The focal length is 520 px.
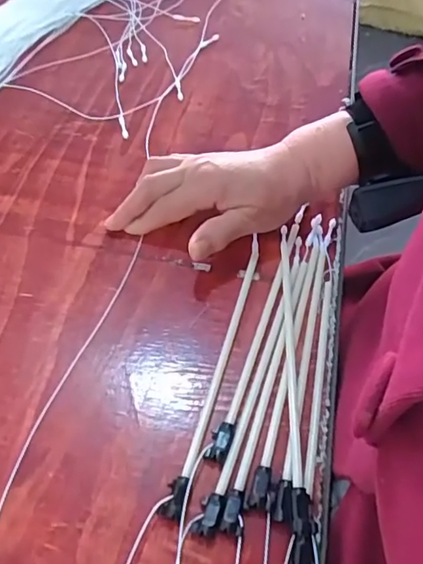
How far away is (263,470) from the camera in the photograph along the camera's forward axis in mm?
317

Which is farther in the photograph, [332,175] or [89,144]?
[89,144]

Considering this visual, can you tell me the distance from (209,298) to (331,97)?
0.926 feet

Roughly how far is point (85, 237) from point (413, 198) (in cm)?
25.9

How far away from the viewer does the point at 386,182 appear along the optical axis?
1.264ft

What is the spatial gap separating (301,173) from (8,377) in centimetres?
25.0

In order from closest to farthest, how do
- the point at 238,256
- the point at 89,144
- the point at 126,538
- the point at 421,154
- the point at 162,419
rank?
the point at 126,538 → the point at 162,419 → the point at 421,154 → the point at 238,256 → the point at 89,144

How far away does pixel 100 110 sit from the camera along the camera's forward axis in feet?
1.67

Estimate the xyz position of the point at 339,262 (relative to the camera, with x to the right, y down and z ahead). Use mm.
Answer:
(104, -16, 417)

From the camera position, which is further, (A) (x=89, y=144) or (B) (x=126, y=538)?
(A) (x=89, y=144)

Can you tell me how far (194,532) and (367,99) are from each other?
316 mm

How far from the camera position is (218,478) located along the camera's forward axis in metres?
0.32

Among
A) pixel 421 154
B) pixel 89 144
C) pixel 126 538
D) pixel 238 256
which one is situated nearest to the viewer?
pixel 126 538

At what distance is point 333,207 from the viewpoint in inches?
17.72

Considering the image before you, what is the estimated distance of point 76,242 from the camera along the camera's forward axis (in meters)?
0.42

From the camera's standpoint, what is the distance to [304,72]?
0.55 meters

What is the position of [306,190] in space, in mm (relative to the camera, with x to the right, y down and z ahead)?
(73, -70, 391)

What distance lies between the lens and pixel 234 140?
49.7 centimetres

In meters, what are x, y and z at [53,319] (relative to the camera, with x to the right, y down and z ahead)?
(-0.114, 0.027, 0.385)

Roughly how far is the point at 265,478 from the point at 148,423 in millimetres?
82

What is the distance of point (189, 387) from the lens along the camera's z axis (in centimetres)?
35.7

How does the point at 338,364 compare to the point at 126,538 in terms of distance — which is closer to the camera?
the point at 126,538

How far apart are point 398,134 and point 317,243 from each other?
0.342 feet
